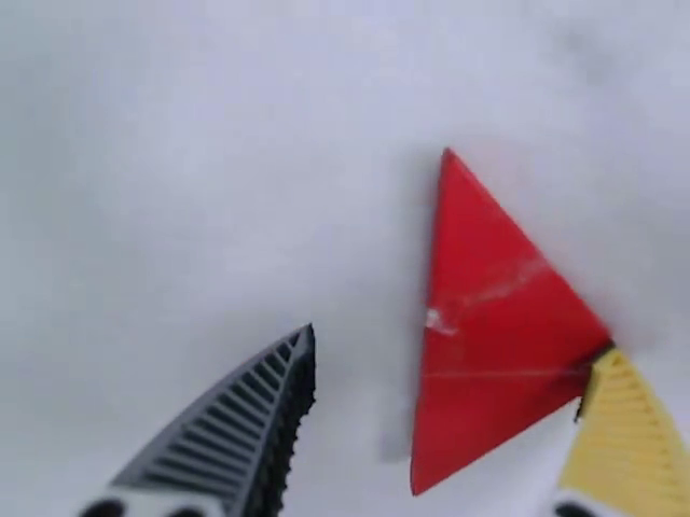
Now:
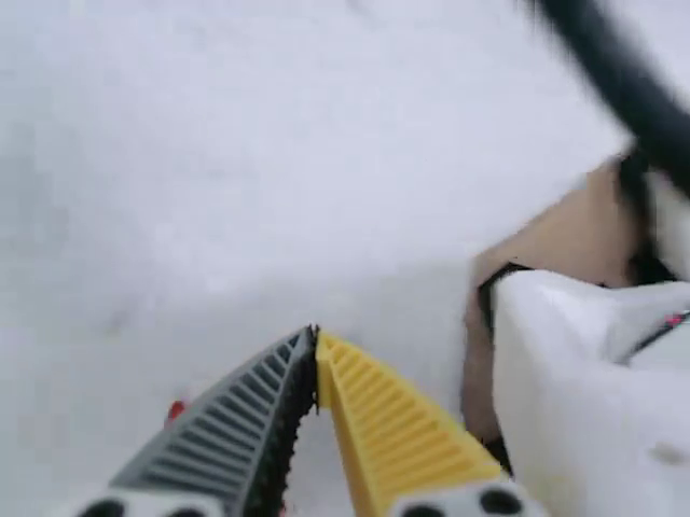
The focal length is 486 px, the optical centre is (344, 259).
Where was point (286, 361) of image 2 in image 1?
on the gripper
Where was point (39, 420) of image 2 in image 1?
[360, 233]
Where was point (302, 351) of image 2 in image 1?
on the gripper
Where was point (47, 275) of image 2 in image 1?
out of view
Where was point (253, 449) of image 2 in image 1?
on the gripper
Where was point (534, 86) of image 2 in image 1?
out of view
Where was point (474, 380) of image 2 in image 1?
out of view
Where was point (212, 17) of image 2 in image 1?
out of view
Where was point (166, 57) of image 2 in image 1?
out of view
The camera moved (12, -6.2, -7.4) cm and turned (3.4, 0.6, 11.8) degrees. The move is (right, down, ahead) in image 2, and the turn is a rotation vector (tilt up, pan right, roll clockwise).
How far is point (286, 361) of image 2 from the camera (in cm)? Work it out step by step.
Same point in image 1: it moves with the camera, so can't triangulate
Depth by eye ≈ 11.7 cm
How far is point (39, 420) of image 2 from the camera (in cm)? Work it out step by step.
Same point in image 1: (360, 233)
Lens distortion: small
Corrected for the turn = (360, 233) rotated by (-3.4, -0.6, -11.8) degrees = (352, 259)
Disparity in x = 352 - 39 = 313 px
Pixels from centre = 352 - 344 = 8 px
Depth = (focal length × move right - pixels from centre × move ahead) / disparity = (486 × 12 - 8 × (-7.4)) / 313 = (5832 - (-59.2)) / 313 = 5891.2 / 313 = 18.8 cm
